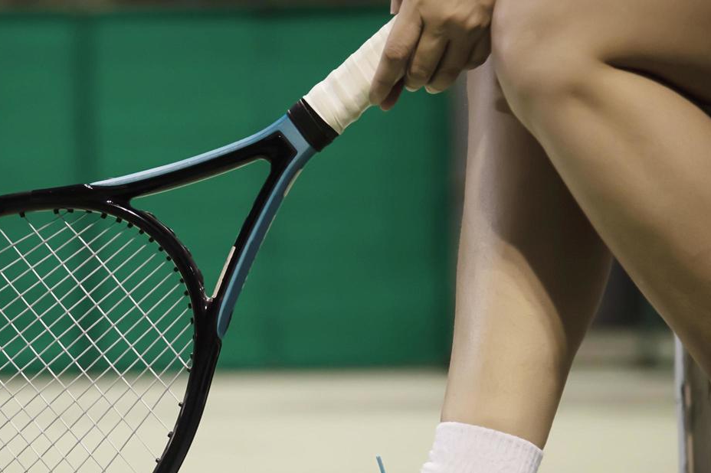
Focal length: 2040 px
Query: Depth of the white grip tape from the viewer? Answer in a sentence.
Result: The camera depth at the white grip tape is 1.32 m.
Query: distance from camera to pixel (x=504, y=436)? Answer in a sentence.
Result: Along the camera's viewing axis, pixel (x=504, y=436) is 1.25 m out.
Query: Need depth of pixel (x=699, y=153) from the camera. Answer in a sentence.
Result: Relative to the camera, pixel (x=699, y=153) sits at a depth of 1.17 m.
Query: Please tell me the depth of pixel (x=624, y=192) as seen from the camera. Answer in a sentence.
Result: In camera coordinates, pixel (x=624, y=192) has a depth of 1.17 m.
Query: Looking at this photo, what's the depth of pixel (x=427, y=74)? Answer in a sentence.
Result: Pixel (x=427, y=74) sits 1.27 m from the camera.
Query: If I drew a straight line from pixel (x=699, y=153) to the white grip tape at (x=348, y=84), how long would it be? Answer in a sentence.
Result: As the crow flies, pixel (x=699, y=153) to the white grip tape at (x=348, y=84) is 0.25 m.
